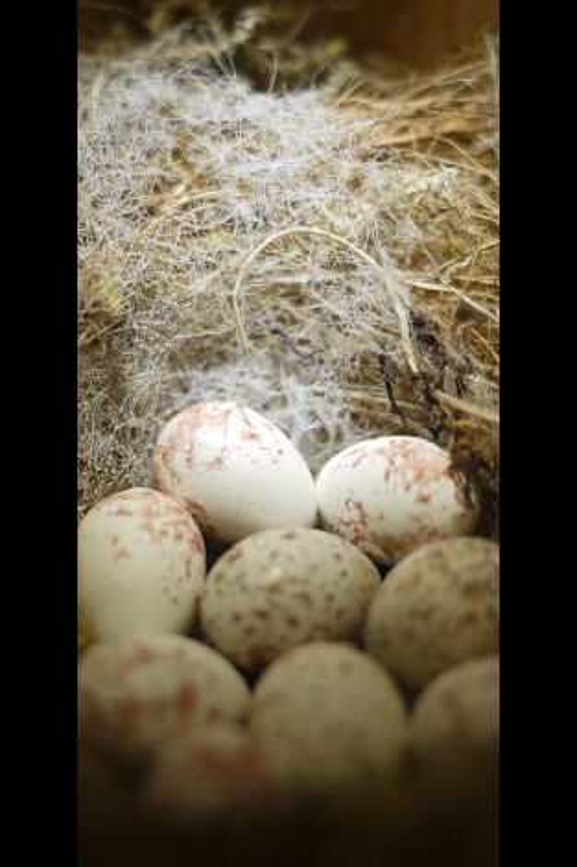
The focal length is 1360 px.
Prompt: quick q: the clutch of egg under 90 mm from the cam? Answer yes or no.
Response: No

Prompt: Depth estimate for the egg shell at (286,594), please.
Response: In camera coordinates, the egg shell at (286,594) has a depth of 118 mm.

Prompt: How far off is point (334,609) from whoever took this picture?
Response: The distance between the camera and point (334,609) comes out to 118 mm.

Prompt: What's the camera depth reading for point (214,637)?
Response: Point (214,637) has a depth from the camera of 120 mm.

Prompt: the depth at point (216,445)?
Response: From the lens, point (216,445) is about 127 mm away.

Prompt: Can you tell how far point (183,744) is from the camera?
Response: Point (183,744) is at a depth of 112 mm.

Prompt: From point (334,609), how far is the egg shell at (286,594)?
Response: The distance of point (334,609) from the egg shell at (286,594) is about 4 mm.

